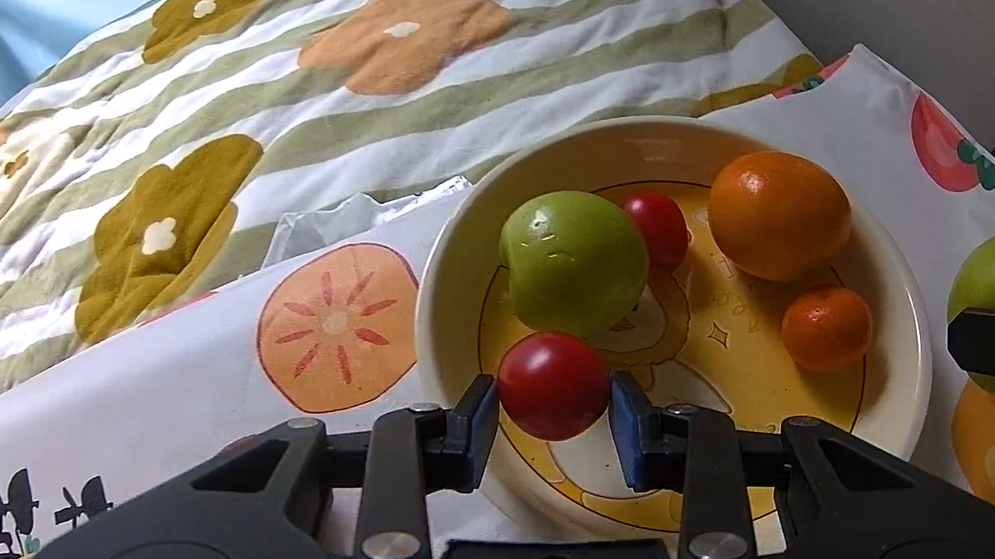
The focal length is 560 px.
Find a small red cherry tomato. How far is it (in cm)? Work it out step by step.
Pixel: (553, 382)
Edge pixels: (512, 345), (591, 424)
Size in the image = √((591 - 512)² + (424 - 345)²) = 112 px
Physical size ≈ 3.1 cm
Depth = focal length · physical size / size in the image = 560 · 3.1 / 112 = 15.5 cm
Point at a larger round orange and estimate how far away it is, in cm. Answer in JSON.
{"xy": [780, 218], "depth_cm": 20.3}
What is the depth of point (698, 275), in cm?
24.0
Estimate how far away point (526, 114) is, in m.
0.591
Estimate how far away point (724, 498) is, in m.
0.073
